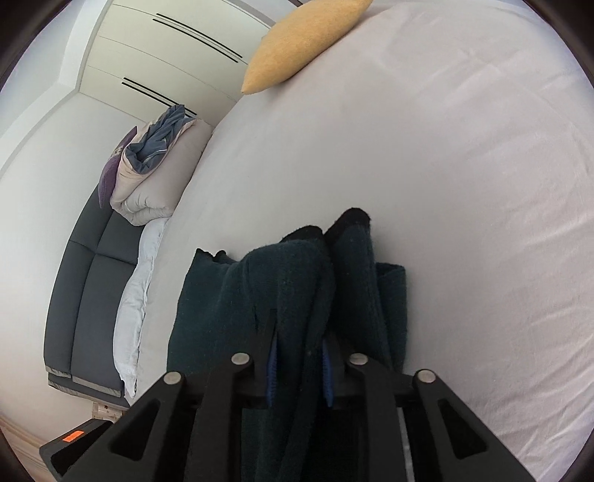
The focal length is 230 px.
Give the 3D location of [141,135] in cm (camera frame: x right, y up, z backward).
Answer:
(-85.9, 64.4, -89.9)

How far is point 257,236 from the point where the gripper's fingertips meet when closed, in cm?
15.9

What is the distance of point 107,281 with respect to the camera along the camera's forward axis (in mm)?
1110

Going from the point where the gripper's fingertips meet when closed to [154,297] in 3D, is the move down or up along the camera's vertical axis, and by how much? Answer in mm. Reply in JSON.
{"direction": "down", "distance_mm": 135}

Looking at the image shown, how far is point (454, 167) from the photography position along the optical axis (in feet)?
0.360

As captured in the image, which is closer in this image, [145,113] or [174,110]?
[174,110]

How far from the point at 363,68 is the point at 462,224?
0.971ft

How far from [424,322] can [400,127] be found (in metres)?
0.154

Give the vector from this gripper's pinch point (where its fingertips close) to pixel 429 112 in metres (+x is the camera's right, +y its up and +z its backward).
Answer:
(0.106, 0.152, -0.007)

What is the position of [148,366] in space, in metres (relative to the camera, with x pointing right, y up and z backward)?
(-0.511, -0.386, -0.579)

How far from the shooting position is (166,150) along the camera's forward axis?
97.6cm

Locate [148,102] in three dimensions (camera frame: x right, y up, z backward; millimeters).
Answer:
(-1564, 1576, -1583)

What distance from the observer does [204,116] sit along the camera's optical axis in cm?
190.7

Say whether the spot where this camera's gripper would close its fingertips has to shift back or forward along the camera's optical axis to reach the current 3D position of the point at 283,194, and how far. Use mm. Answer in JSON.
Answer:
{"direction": "forward", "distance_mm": 130}

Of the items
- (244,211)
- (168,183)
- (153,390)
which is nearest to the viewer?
(153,390)

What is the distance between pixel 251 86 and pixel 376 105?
1.223 ft

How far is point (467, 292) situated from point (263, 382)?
0.098 m

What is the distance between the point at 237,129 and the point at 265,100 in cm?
15.4

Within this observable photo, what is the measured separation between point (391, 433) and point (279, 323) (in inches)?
2.68

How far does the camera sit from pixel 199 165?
1.020m

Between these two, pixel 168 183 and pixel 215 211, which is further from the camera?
pixel 168 183

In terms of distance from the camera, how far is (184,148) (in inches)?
42.53

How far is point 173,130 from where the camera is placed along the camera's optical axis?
1.022m

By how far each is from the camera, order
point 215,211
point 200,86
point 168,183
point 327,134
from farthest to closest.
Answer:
point 200,86
point 168,183
point 215,211
point 327,134

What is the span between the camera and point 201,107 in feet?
5.958

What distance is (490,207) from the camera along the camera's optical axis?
8.6 cm

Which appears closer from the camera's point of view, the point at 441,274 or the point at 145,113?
the point at 441,274
